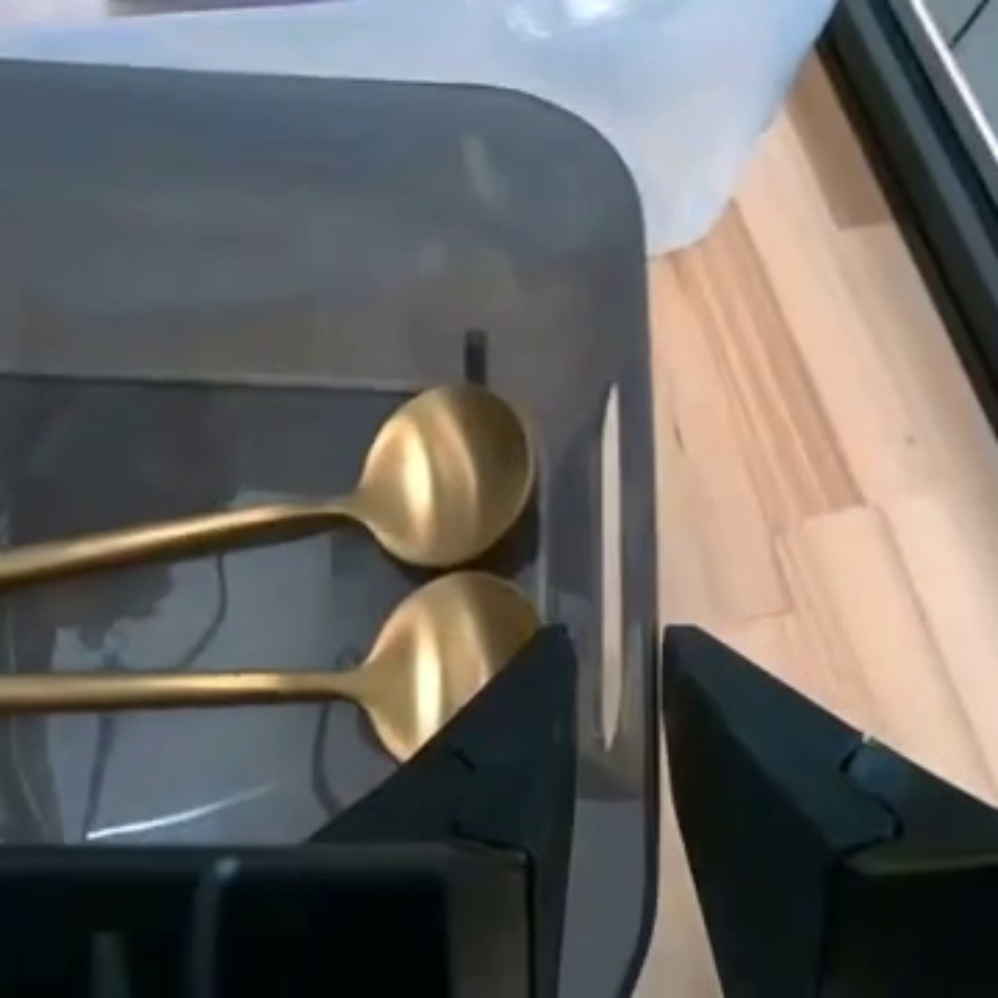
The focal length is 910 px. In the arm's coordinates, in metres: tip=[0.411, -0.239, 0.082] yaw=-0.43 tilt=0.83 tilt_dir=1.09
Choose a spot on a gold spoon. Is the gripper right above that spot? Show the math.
Gold spoon: at (444, 489)
Going straight down, the gripper lands at: (575, 771)
Gap right in the picture ≈ -0.028 m
Gap up in the picture ≈ 0.049 m
Picture right, in the arm's axes = (cos(yaw), sin(yaw)) = (cos(-0.43), sin(-0.43)) = (0.909, -0.417)
Picture up, in the arm's axes = (-sin(yaw), cos(yaw)) = (0.417, 0.909)
Move = gap right · picture right + gap up · picture up = -0.028 · (0.909, -0.417) + 0.049 · (0.417, 0.909) = (-0.005, 0.056) m
New position = tip + move = (0.411, -0.239) + (-0.005, 0.056) = (0.406, -0.183) m
Distance to move = √((-0.005)² + 0.056²) = 0.056 m
Lined up (within 0.02 m)? 0.056 ≥ 0.02, so no
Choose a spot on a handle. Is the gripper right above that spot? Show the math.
Handle: at (37, 564)
Going straight down, the gripper lands at: (575, 771)
Gap right in the picture ≈ -0.109 m
Gap up in the picture ≈ 0.037 m
Picture right, in the arm's axes = (cos(yaw), sin(yaw)) = (cos(-0.43), sin(-0.43)) = (0.909, -0.417)
Picture up, in the arm's axes = (-sin(yaw), cos(yaw)) = (0.417, 0.909)
Move = gap right · picture right + gap up · picture up = -0.109 · (0.909, -0.417) + 0.037 · (0.417, 0.909) = (-0.084, 0.079) m
New position = tip + move = (0.411, -0.239) + (-0.084, 0.079) = (0.327, -0.160) m
Distance to move = √((-0.084)² + 0.079²) = 0.115 m
Lined up (within 0.02 m)? 0.115 ≥ 0.02, so no
